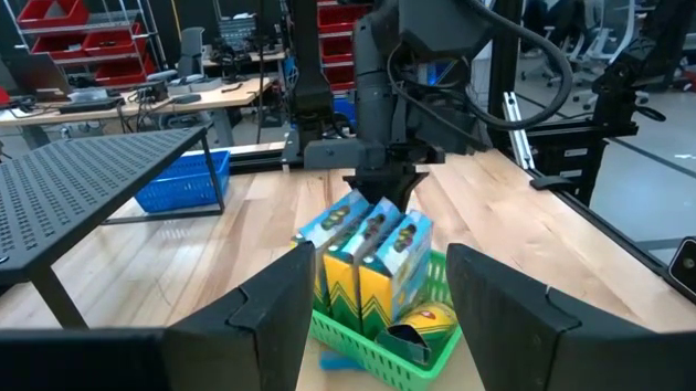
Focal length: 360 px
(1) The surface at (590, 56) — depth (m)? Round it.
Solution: around 3.6 m
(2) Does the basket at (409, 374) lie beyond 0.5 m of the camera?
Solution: no
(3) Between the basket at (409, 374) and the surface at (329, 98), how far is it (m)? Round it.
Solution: around 0.5 m
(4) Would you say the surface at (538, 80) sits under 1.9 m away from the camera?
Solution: no
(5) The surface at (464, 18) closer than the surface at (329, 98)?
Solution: yes
